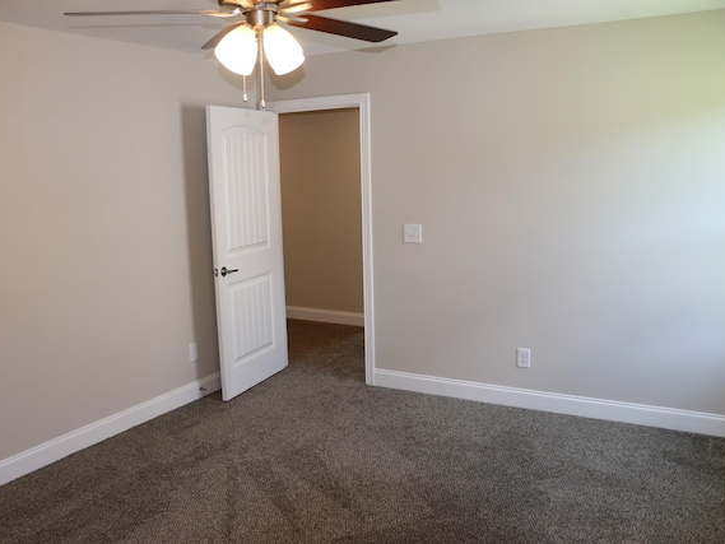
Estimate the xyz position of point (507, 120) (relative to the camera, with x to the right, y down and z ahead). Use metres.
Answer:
(0.91, -0.95, 3.45)

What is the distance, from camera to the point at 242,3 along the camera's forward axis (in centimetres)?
189

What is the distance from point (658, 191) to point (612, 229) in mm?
317

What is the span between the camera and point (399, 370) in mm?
4036

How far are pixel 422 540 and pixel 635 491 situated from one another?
1119mm

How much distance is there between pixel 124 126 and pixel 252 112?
0.92m

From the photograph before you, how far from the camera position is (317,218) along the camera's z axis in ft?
19.1

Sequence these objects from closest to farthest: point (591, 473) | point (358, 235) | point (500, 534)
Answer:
1. point (500, 534)
2. point (591, 473)
3. point (358, 235)

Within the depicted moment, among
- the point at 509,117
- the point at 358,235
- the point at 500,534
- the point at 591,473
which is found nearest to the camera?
the point at 500,534

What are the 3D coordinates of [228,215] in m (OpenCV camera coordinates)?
(-0.91, -0.38, 3.73)

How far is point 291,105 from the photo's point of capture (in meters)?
4.05

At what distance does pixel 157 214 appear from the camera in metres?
3.52

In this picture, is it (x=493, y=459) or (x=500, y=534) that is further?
(x=493, y=459)

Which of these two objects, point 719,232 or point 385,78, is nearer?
point 719,232

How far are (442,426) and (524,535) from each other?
3.56 ft

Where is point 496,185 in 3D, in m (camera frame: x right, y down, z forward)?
(0.86, -0.56, 3.53)

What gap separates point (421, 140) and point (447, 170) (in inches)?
10.8

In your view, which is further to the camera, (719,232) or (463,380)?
(463,380)

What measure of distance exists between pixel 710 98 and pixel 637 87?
14.5 inches

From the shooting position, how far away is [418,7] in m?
2.73

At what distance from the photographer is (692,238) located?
312 centimetres

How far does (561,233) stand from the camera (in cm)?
340

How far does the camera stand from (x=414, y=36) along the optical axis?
11.3ft
